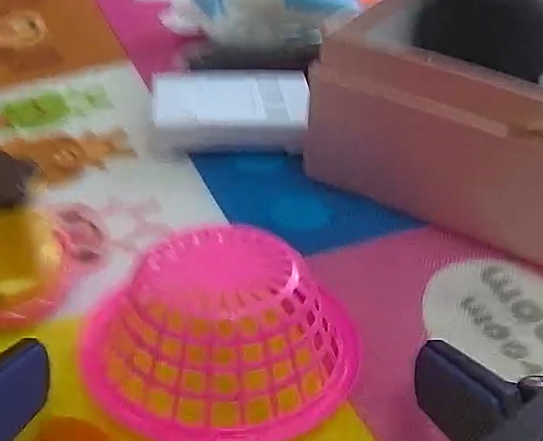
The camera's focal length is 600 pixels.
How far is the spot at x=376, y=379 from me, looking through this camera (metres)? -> 0.174 m
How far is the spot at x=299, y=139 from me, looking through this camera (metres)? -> 0.264 m
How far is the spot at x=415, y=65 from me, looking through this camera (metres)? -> 0.209 m
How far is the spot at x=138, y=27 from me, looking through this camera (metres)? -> 0.389 m
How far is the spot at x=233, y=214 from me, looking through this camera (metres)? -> 0.237 m
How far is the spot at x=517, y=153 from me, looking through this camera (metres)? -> 0.200 m
